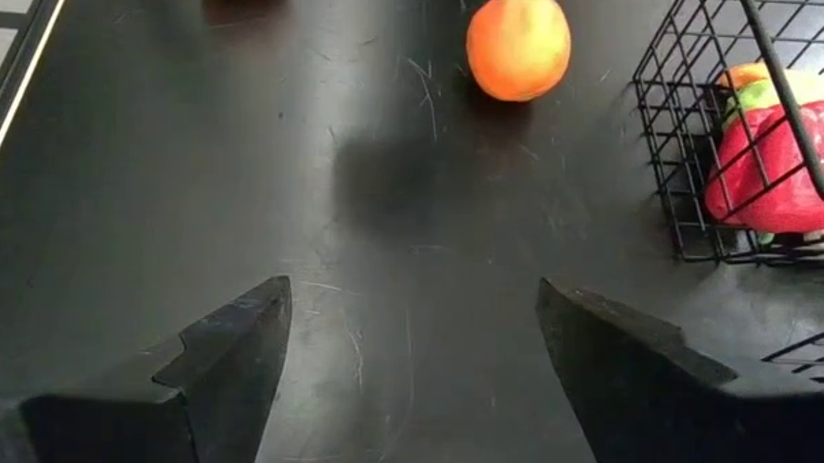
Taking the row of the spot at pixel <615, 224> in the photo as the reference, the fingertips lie below it.
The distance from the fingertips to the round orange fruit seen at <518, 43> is 241 mm.
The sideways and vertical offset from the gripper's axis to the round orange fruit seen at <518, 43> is 76 mm to the right and 66 mm up.
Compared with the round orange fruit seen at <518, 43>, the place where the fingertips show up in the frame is lower.
